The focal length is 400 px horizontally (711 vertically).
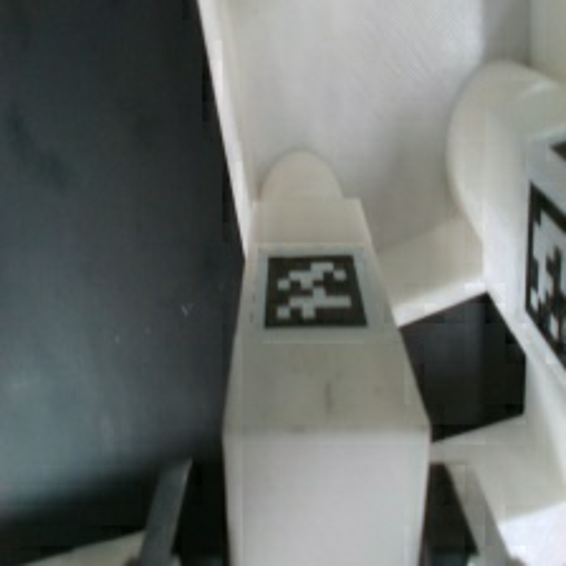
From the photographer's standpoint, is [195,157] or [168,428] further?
[168,428]

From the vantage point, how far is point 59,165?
140 millimetres

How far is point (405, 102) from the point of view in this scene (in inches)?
5.46

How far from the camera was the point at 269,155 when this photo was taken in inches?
5.54

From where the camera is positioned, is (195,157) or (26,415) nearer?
(195,157)

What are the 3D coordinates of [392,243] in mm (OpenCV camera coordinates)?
(40, -7, 151)

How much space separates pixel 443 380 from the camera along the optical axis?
0.548ft

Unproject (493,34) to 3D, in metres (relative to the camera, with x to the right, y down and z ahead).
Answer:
(0.069, -0.046, 0.134)

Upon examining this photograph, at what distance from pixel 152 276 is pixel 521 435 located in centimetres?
15.1

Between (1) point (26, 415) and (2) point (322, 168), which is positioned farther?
(1) point (26, 415)

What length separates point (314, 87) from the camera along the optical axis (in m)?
0.136

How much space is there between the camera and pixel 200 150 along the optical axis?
14.1 centimetres

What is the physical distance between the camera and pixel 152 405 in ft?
0.541

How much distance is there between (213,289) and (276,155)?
0.126 ft

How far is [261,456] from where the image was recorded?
0.064 meters

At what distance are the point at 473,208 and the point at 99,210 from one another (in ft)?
0.423

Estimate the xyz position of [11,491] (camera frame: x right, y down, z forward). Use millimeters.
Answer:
(-119, 52, 172)

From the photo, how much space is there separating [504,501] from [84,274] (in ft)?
0.541

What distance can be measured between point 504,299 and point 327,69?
0.068 metres

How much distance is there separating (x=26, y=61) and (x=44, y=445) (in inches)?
3.49

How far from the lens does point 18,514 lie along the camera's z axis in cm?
17.5
